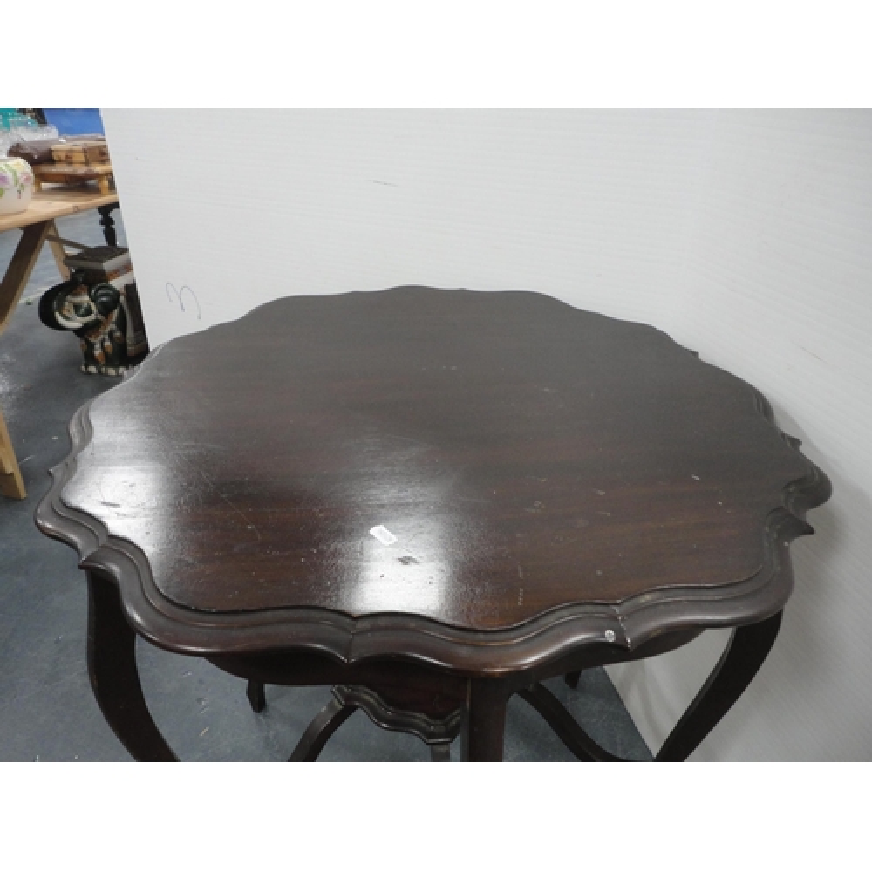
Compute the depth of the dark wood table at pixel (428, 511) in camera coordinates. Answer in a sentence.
It's about 807 millimeters away.

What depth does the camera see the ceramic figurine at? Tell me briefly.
2347 millimeters, roughly.

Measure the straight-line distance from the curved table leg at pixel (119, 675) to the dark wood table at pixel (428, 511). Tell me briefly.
403 millimeters

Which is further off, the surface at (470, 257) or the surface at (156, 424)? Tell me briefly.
the surface at (470, 257)

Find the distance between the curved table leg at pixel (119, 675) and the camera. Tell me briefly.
Looks like 920 millimeters.

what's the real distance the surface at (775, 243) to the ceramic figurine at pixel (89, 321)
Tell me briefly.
Just about 1917 millimeters.

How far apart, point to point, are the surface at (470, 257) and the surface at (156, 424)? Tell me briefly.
Close to 591 millimeters.

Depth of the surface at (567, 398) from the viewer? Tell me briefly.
Around 976 millimeters.

